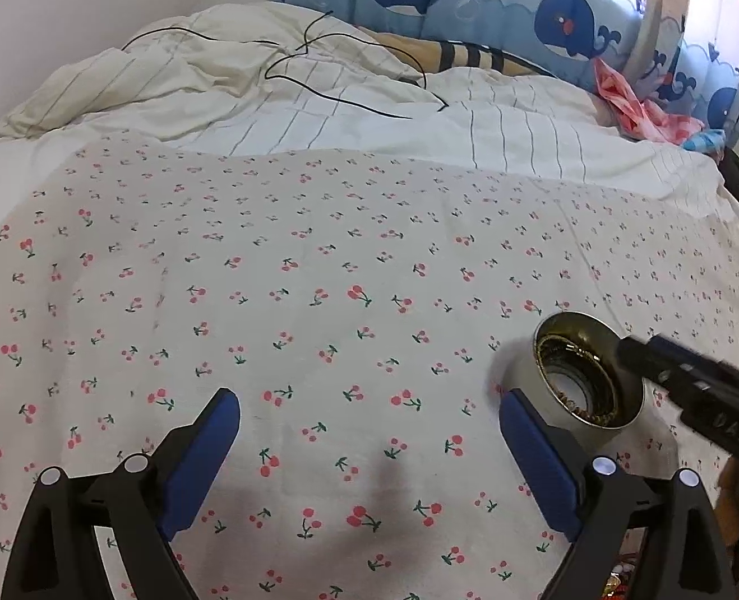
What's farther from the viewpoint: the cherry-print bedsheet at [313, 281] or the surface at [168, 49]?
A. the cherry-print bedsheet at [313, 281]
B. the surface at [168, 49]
B
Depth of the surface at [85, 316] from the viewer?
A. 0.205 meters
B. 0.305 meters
A
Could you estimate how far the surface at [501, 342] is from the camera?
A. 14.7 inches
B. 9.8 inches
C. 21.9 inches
B
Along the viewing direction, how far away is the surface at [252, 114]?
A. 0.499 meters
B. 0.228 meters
A
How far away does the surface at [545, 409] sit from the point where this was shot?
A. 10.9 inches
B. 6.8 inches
B
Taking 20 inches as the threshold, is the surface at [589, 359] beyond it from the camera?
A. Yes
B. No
B
